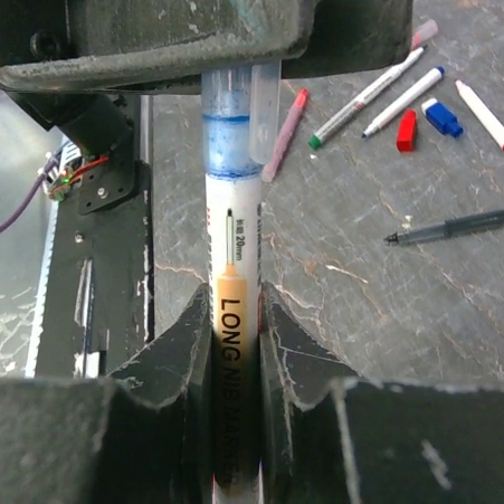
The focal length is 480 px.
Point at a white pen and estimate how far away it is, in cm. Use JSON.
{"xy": [435, 74], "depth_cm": 38.9}
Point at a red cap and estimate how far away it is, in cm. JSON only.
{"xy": [408, 123], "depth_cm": 36.9}
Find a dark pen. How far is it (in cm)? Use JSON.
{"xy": [494, 219], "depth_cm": 30.5}
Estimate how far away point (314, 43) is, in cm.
7.4
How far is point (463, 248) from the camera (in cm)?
31.1
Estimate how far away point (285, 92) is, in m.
0.473
